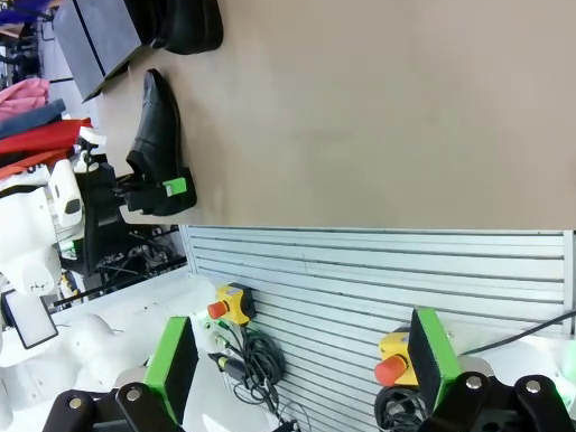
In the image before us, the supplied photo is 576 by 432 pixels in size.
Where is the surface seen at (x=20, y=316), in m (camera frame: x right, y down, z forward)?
(-0.812, 0.309, 1.025)

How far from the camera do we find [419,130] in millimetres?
372

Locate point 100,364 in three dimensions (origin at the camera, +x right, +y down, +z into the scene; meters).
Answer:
(-0.428, 0.340, 0.819)

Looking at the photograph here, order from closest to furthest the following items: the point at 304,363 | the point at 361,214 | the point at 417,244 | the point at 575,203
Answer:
the point at 575,203, the point at 361,214, the point at 417,244, the point at 304,363

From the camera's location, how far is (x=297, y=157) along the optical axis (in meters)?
0.511

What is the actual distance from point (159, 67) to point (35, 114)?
1441 millimetres

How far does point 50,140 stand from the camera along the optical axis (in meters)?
1.722

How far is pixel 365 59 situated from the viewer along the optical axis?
0.393 meters

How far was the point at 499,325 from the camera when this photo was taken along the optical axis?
0.498 meters

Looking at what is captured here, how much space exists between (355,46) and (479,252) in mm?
310

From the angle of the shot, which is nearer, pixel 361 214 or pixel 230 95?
pixel 361 214

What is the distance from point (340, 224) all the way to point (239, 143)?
20.9 cm

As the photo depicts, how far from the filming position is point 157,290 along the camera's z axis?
140.5cm

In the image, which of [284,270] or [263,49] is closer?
[263,49]

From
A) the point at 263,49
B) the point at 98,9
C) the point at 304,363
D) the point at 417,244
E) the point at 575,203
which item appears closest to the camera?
the point at 575,203

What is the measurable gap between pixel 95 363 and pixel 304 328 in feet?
1.593

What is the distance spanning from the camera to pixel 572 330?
0.414m

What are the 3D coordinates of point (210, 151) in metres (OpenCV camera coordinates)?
(-0.129, -0.106, 0.661)

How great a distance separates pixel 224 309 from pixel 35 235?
0.514m

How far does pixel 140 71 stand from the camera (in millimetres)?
789

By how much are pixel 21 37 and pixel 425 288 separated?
215.80 inches

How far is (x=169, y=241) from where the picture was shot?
3.324 meters

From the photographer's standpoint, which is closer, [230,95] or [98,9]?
[230,95]
